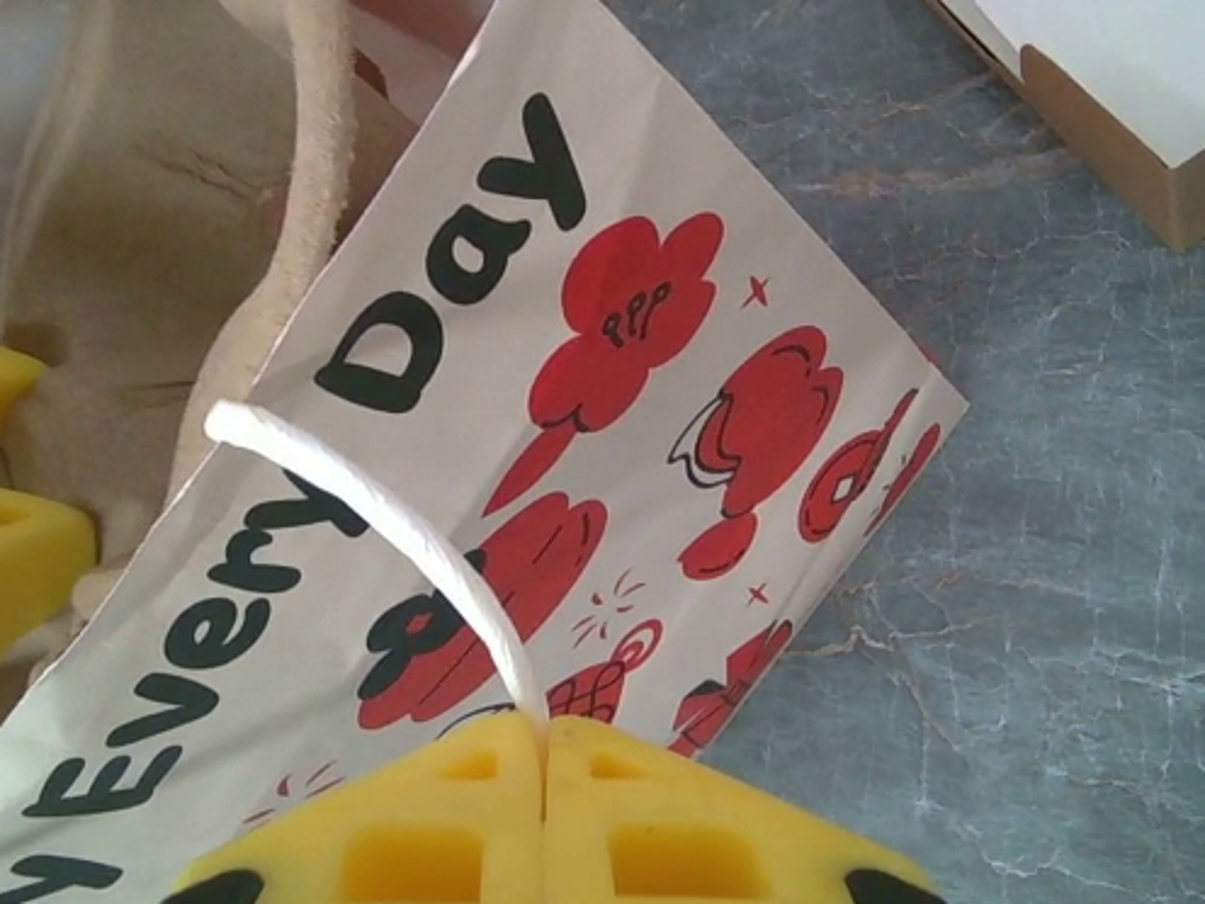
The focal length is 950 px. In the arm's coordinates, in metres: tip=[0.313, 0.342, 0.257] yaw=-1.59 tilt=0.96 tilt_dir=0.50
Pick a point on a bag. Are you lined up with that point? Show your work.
Bag: at (494, 317)
Where the gripper would land, going straight down: (1028, 744)
Gap right in the picture ≈ -0.005 m
Gap up in the picture ≈ 0.048 m
Picture right, in the arm's axes = (cos(yaw), sin(yaw)) = (cos(-1.59), sin(-1.59)) = (-0.019, -1.000)
Picture up, in the arm's axes = (-sin(yaw), cos(yaw)) = (1.000, -0.019)
Move = gap right * picture right + gap up * picture up = -0.005 * (-0.019, -1.000) + 0.048 * (1.000, -0.019) = (0.048, 0.004) m
Goal = tip + move = (0.313, 0.342) + (0.048, 0.004) = (0.361, 0.346) m
Length of the move = sqrt(0.048^2 + 0.004^2) = 0.048 m
Lined up (within 0.02 m)? 0.048 >= 0.02, so no
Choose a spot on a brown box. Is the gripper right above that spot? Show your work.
Brown box: at (1189, 200)
Where the gripper would land, going straight down: (1028, 744)
Gap right in the picture ≈ 0.069 m
Gap up in the picture ≈ 0.139 m
Picture right, in the arm's axes = (cos(yaw), sin(yaw)) = (cos(-1.59), sin(-1.59)) = (-0.019, -1.000)
Picture up, in the arm's axes = (-sin(yaw), cos(yaw)) = (1.000, -0.019)
Move = gap right * picture right + gap up * picture up = 0.069 * (-0.019, -1.000) + 0.139 * (1.000, -0.019) = (0.138, -0.072) m
Goal = tip + move = (0.313, 0.342) + (0.138, -0.072) = (0.451, 0.270) m
Length of the move = sqrt(0.138^2 + (-0.072)^2) = 0.156 m
Lined up (within 0.02 m)? 0.156 >= 0.02, so no
